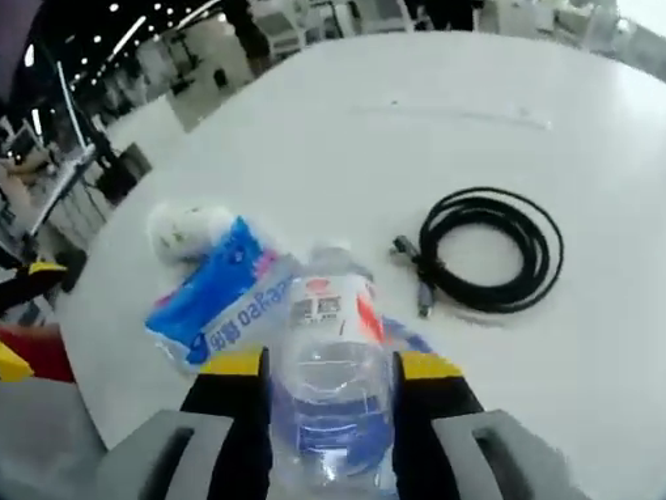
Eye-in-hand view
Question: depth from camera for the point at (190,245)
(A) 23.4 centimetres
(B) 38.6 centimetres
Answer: (A) 23.4 centimetres

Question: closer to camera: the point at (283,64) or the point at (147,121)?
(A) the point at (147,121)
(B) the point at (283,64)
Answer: (B) the point at (283,64)

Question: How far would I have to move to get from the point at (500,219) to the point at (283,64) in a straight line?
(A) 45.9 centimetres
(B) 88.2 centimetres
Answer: (B) 88.2 centimetres

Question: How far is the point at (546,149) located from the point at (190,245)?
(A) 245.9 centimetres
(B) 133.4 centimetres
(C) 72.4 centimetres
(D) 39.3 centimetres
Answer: (D) 39.3 centimetres

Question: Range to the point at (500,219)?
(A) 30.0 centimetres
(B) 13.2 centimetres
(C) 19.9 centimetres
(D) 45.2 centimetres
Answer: (C) 19.9 centimetres

